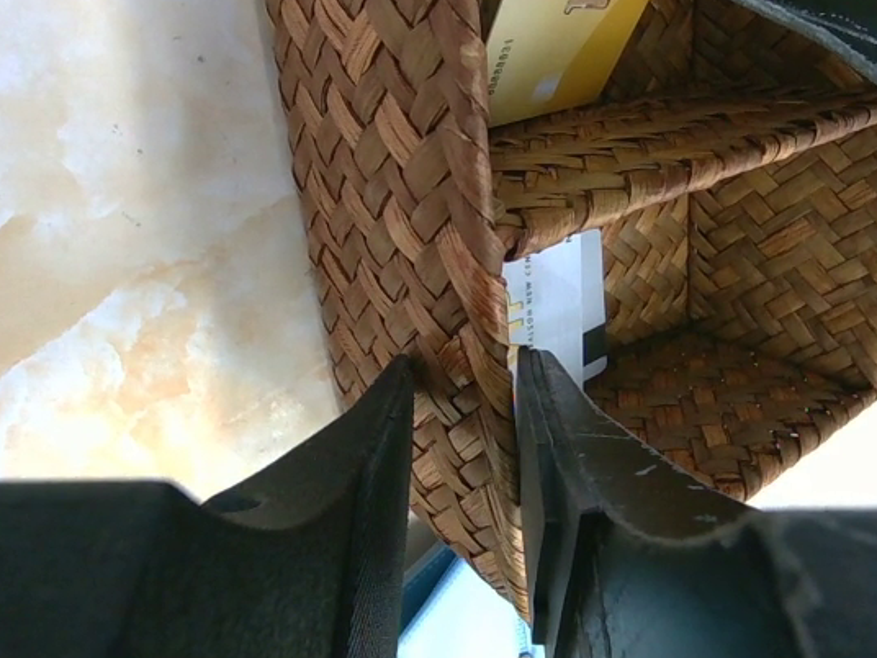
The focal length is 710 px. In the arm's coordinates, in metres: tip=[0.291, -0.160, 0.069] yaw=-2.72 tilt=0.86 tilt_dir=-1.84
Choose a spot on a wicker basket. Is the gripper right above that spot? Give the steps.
Wicker basket: at (817, 239)
Going straight down, the gripper lands at: (350, 306)
Error right in the image ≈ 0.143 m
Error up in the image ≈ 0.010 m
Image right, in the arm's axes = (cos(yaw), sin(yaw)) = (cos(-2.72), sin(-2.72)) = (-0.912, -0.409)
Image up, in the arm's axes = (-sin(yaw), cos(yaw)) = (0.409, -0.912)
Move = error right × image right + error up × image up = 0.143 × (-0.912, -0.409) + 0.010 × (0.409, -0.912) = (-0.126, -0.068) m
New position = tip + move = (0.291, -0.160) + (-0.126, -0.068) = (0.165, -0.228) m
Length of the move = √((-0.126)² + (-0.068)²) = 0.143 m
Lined up (within 0.02 m)? 0.143 ≥ 0.02, so no
